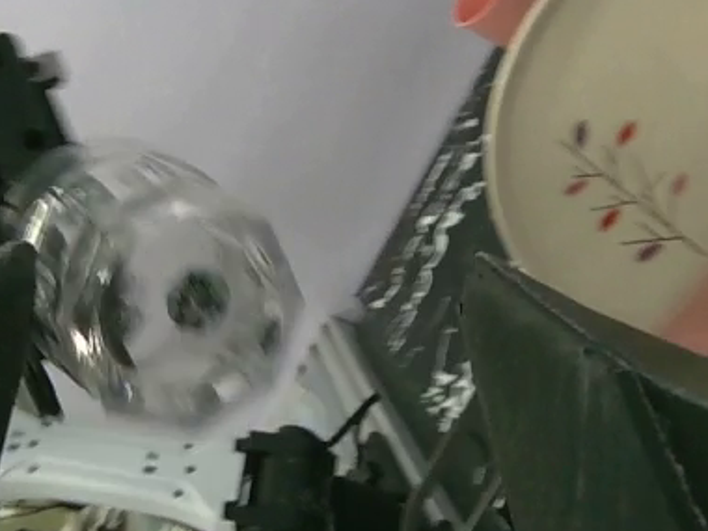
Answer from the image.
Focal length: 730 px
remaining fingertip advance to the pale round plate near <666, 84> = 151 mm
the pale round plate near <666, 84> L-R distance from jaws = Right: 181 mm
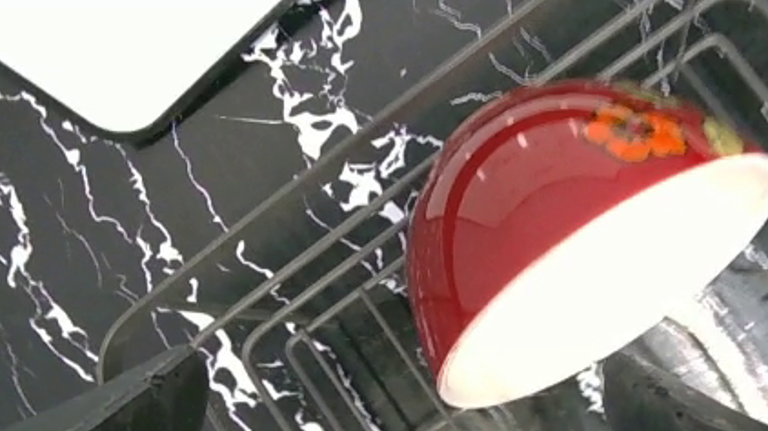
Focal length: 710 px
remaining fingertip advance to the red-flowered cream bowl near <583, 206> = 37 mm
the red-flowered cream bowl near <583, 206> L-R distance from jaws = Right: 40 mm
